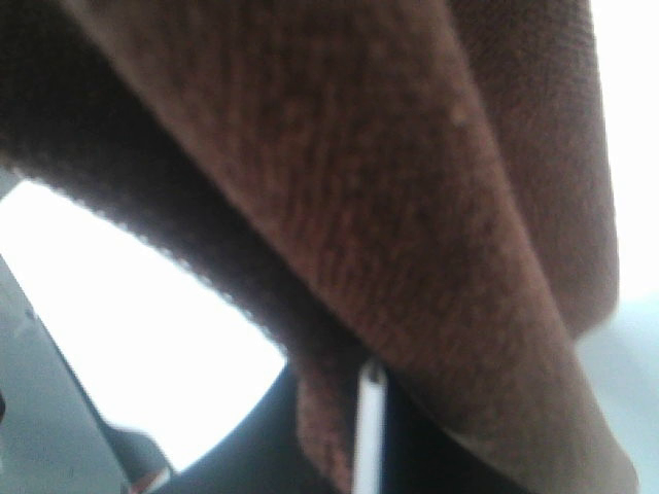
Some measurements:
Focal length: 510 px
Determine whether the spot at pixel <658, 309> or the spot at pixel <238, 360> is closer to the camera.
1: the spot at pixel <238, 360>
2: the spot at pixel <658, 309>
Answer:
2
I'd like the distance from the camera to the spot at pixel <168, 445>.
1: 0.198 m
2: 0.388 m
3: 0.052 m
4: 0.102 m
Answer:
2
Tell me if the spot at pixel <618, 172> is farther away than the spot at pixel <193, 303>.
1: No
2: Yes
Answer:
1
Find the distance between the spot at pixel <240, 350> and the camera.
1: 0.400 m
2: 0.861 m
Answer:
1
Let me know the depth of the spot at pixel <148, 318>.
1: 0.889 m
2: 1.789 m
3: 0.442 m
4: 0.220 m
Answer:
3
